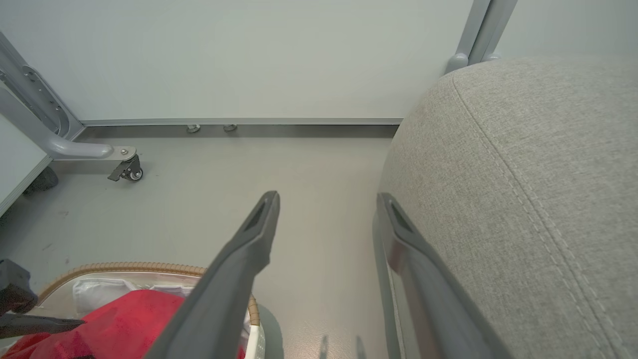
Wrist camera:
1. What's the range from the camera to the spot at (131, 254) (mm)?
482
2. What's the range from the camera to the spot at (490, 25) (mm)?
450
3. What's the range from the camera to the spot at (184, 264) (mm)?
465
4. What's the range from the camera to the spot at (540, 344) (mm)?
119
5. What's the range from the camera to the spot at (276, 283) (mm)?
437
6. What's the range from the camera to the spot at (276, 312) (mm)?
406
